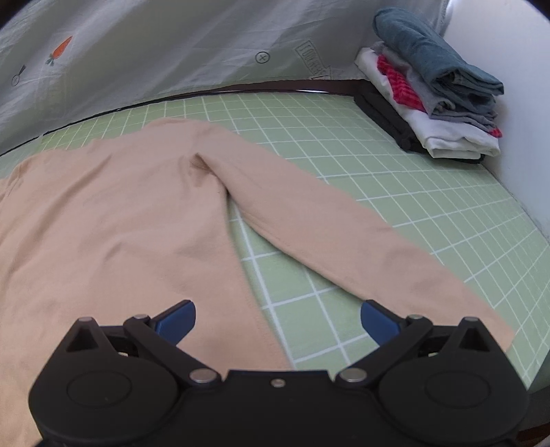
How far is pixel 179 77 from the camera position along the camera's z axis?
41.1 centimetres

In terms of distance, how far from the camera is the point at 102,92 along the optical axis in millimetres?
360

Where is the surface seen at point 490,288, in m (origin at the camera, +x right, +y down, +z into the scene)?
(0.246, 0.059, 0.221)

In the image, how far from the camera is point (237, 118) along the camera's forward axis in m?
0.392

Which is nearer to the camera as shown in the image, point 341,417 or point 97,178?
point 341,417

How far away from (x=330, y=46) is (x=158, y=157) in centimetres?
43.8

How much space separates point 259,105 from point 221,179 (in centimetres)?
26.7

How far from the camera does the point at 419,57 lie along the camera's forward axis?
0.953ft

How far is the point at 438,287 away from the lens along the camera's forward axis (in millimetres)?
214

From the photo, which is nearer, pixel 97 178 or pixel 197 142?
pixel 97 178

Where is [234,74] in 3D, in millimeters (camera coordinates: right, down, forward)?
(-94, -336, 438)

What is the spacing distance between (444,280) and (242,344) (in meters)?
0.206

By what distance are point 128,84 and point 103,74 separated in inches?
2.47

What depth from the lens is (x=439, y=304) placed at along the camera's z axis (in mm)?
201

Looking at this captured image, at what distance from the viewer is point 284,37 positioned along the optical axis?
39.4 cm

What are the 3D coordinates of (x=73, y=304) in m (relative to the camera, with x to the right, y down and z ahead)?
(-0.170, 0.054, 0.153)

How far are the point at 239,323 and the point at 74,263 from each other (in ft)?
0.534

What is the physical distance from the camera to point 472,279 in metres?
0.226

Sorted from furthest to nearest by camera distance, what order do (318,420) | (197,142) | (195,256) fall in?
(197,142), (195,256), (318,420)

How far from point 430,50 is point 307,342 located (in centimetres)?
44.5

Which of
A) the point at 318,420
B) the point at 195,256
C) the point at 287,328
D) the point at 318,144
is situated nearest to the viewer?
the point at 318,420

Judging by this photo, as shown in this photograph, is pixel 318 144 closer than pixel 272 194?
No

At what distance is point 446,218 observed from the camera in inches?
11.37
